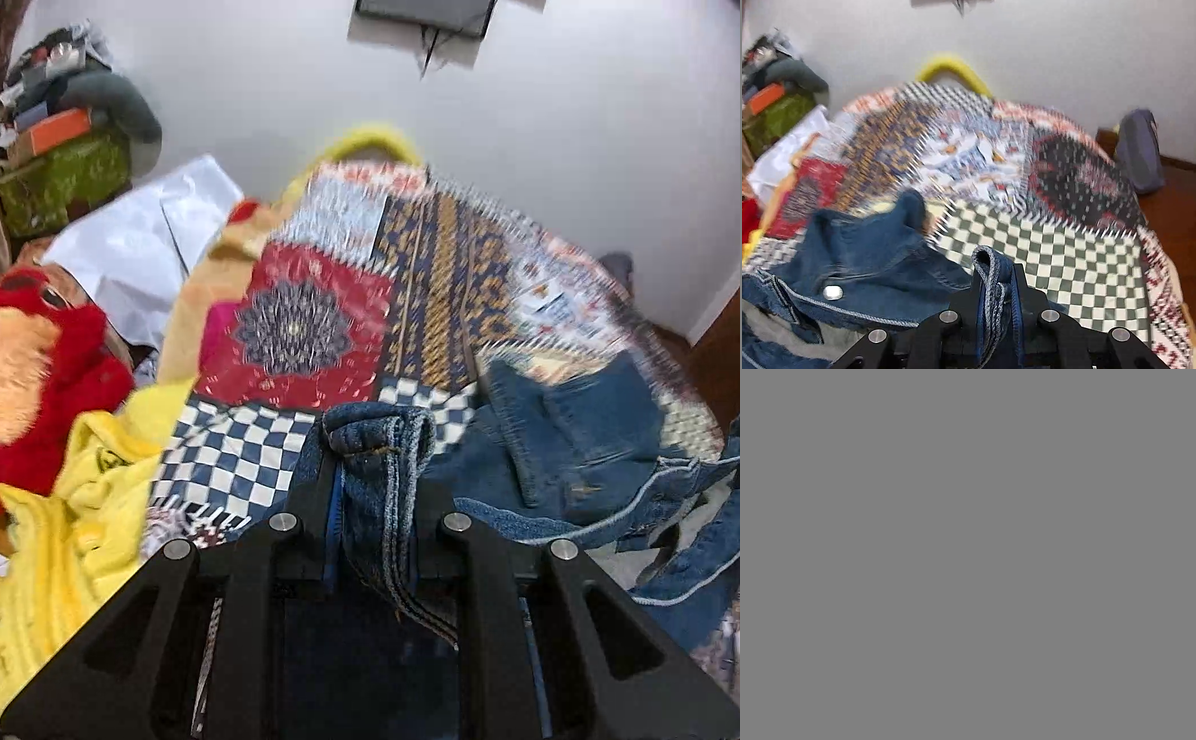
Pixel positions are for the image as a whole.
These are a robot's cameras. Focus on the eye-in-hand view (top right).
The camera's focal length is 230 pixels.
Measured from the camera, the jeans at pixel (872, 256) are 22 cm away.
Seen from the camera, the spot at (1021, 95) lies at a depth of 120 cm.
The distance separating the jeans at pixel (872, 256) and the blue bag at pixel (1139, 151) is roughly 129 cm.
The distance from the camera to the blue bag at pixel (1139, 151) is 99 cm.
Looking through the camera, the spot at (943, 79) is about 117 cm away.
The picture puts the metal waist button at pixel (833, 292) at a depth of 20 cm.
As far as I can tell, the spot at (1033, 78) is 112 cm from the camera.
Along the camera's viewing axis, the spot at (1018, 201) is 31 cm out.
